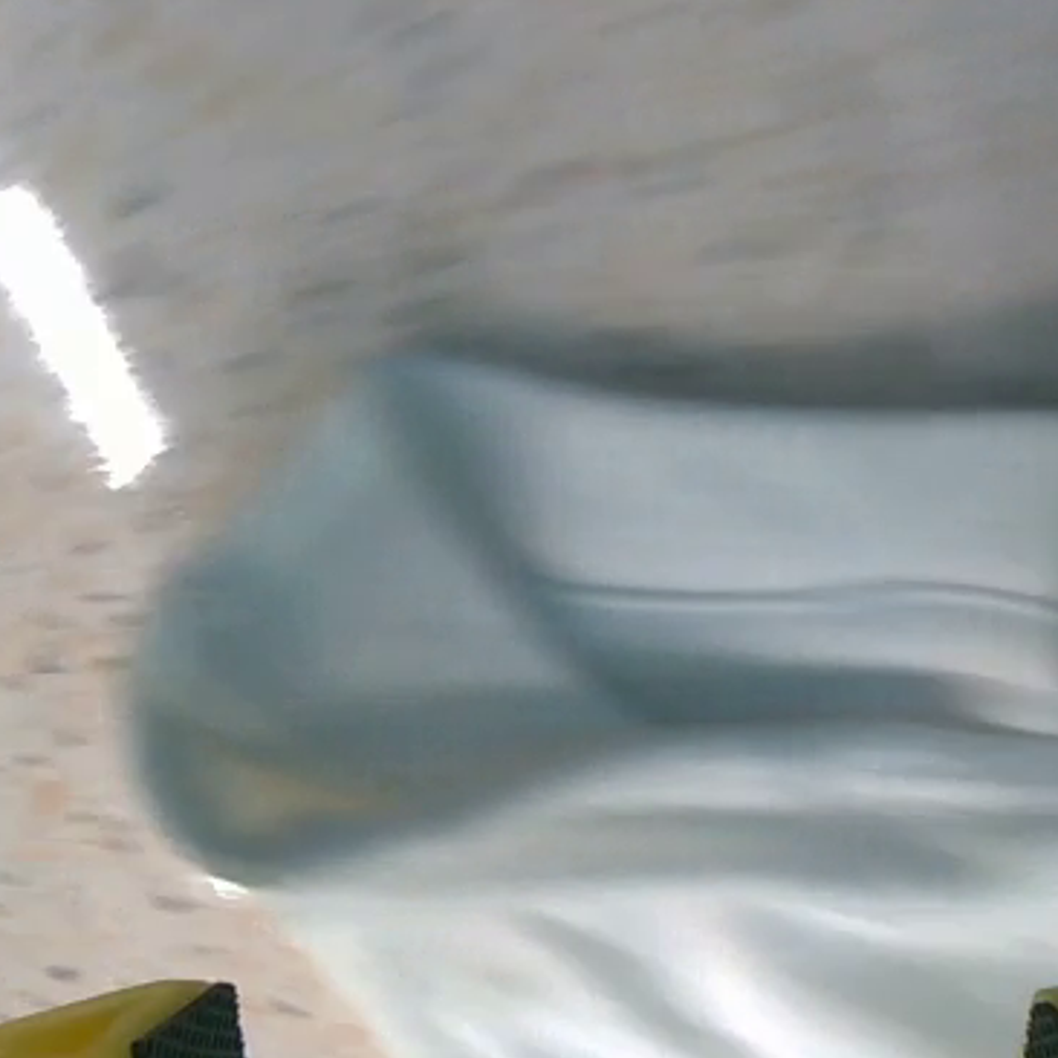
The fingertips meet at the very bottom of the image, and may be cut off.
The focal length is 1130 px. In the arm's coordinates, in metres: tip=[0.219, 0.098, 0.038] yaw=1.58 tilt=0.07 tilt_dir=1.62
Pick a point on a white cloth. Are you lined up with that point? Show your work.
White cloth: at (695, 758)
Where the gripper would land: (603, 814)
Error right in the picture ≈ 0.010 m
Error up in the picture ≈ 0.006 m
Picture right, in the arm's axes = (cos(yaw), sin(yaw)) = (cos(1.58), sin(1.58)) = (-0.009, 1.000)
Picture up, in the arm's axes = (-sin(yaw), cos(yaw)) = (-1.000, -0.009)
Move = error right × picture right + error up × picture up = 0.010 × (-0.009, 1.000) + 0.006 × (-1.000, -0.009) = (-0.006, 0.010) m
New position = tip + move = (0.219, 0.098) + (-0.006, 0.010) = (0.213, 0.108) m
Length of the move = √((-0.006)² + 0.010²) = 0.012 m
Lined up (within 0.02 m)? 0.012 < 0.02, so yes
